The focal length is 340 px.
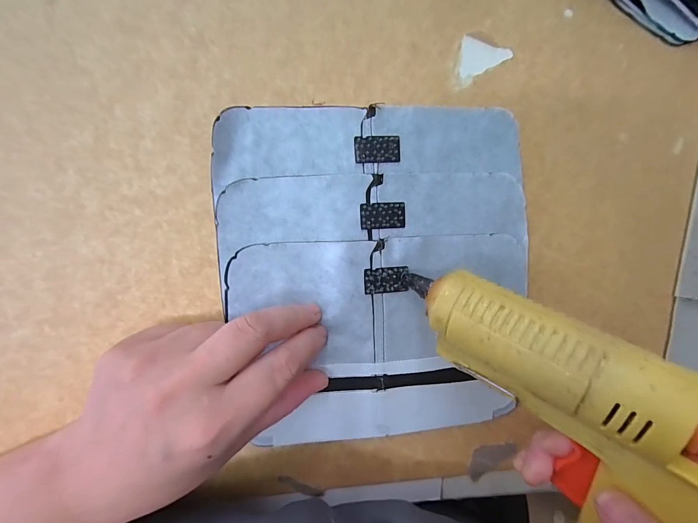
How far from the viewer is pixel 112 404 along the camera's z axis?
6.14 inches

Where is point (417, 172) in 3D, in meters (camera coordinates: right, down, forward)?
(0.044, -0.057, 0.217)

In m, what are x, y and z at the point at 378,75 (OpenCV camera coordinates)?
(0.018, -0.114, 0.208)

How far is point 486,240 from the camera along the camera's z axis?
225 millimetres

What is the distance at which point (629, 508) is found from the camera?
145mm

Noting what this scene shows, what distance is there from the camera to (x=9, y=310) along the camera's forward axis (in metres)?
0.19

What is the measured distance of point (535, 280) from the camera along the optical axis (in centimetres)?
23.6

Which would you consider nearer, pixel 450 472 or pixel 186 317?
pixel 186 317

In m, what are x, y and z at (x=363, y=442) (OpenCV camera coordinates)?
(0.010, 0.122, 0.229)

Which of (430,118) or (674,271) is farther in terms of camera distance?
(674,271)

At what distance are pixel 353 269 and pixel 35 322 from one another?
0.596ft

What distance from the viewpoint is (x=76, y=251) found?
189mm

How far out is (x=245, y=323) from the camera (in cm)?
16.5

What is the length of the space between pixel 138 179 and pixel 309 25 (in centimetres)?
13.3

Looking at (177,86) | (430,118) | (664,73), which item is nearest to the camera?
(177,86)

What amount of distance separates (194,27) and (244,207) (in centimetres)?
10.1

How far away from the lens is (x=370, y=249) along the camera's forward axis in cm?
21.0

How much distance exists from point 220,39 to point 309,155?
0.08 meters

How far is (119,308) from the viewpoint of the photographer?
19.7 cm

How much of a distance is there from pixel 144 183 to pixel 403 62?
170 mm

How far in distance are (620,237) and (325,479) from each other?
0.879ft

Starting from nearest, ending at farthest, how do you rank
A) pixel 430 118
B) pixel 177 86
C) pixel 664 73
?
pixel 177 86, pixel 430 118, pixel 664 73

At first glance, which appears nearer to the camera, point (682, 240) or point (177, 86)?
point (177, 86)
